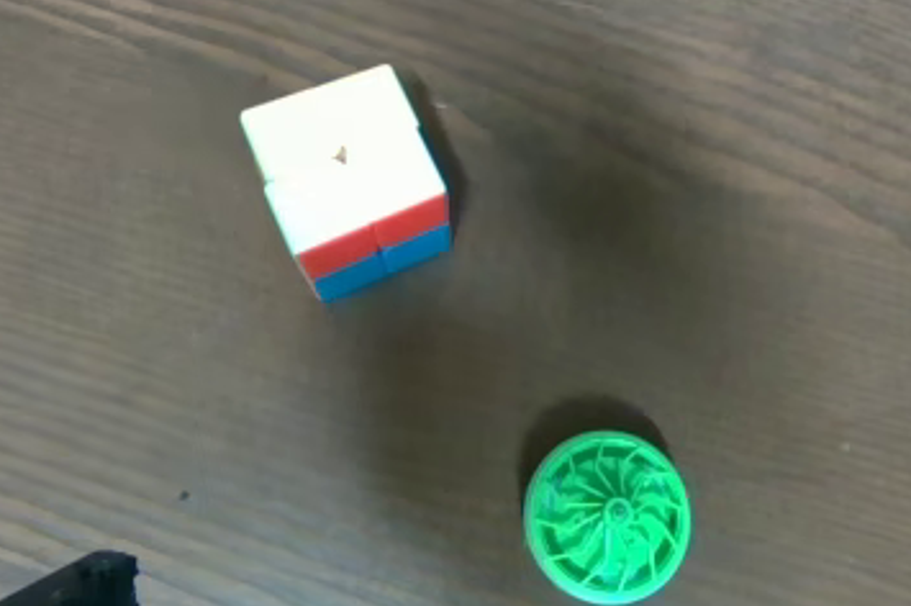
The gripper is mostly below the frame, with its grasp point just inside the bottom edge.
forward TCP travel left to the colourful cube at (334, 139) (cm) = 17.5
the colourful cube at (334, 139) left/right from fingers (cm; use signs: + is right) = -5.7
